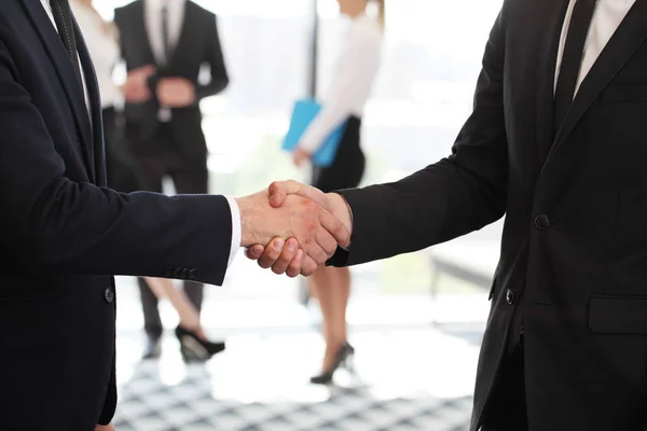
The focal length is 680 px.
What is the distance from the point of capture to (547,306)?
1265mm

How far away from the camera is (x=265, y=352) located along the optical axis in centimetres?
399

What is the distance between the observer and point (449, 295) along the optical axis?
4.62m

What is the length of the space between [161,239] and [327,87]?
2.60m

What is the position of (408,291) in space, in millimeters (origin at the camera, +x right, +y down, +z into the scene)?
(566, 508, 4527)

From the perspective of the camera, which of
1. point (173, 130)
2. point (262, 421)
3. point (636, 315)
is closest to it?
point (636, 315)

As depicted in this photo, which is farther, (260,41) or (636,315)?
(260,41)

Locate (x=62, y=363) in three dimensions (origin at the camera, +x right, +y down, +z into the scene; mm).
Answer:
(-526, 298, 1363)

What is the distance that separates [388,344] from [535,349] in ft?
9.80

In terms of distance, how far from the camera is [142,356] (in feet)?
12.7

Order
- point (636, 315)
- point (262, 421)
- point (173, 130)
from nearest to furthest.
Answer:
point (636, 315) → point (262, 421) → point (173, 130)

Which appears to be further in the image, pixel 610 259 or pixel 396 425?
pixel 396 425

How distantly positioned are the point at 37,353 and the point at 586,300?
1.05 metres

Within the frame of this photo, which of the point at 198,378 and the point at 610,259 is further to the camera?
the point at 198,378

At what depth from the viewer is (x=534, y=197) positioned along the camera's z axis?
1271 mm

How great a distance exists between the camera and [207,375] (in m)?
3.67

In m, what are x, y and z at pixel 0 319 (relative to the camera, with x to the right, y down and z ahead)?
(-0.61, 0.20, 1.29)

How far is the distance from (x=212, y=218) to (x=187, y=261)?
0.10 m

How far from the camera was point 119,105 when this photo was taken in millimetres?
3811

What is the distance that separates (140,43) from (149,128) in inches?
18.4

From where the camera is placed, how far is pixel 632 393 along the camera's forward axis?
120 centimetres

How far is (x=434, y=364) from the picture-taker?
392 cm

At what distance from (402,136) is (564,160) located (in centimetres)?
305
